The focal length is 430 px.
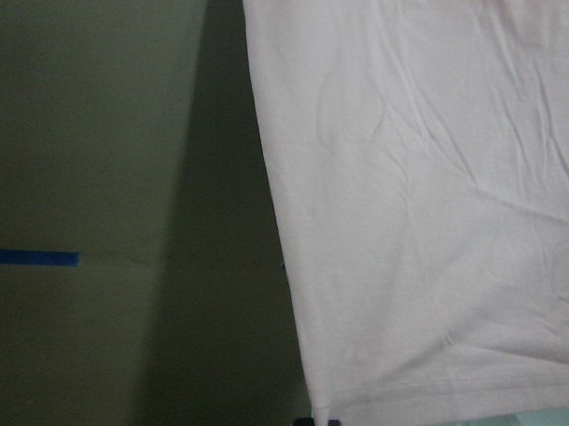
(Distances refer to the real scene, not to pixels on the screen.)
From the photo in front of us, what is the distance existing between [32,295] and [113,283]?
0.200 feet

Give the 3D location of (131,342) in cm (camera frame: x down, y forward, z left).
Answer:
(10.6, 35.7, 12.6)

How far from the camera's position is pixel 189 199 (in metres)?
0.363

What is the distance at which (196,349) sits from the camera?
0.366 metres

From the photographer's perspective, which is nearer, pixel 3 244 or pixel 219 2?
pixel 3 244

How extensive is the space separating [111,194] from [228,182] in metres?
0.094

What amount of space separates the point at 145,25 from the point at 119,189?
5.31 inches

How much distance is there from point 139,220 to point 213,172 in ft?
0.235

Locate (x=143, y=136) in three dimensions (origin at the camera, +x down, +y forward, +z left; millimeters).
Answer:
(-62, 355, 115)

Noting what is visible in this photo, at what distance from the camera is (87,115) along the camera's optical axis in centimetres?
34.7

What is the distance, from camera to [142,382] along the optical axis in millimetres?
359

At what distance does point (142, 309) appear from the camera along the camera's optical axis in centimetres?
35.9

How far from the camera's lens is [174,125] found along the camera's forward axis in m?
0.359

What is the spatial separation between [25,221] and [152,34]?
18.0cm

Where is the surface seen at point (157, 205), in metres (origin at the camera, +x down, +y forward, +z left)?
(-0.006, 0.359, 0.105)

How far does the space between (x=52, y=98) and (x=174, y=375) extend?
0.802 feet

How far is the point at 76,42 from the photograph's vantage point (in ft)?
1.130

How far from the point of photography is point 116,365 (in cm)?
35.5

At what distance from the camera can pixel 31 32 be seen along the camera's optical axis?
1.110 feet
